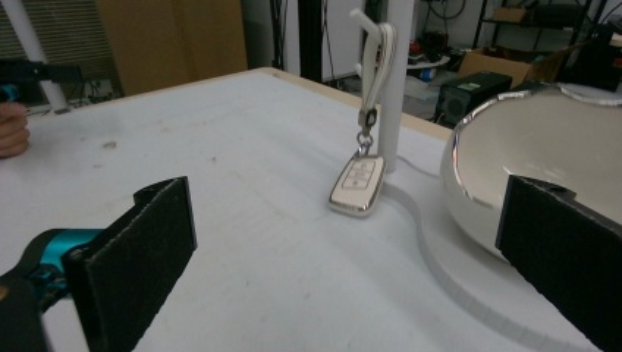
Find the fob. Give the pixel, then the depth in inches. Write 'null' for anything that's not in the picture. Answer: x=360, y=185, 12.0 inches
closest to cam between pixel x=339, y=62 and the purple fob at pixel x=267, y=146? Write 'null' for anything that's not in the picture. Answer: null
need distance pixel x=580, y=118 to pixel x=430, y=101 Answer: 87.5 inches
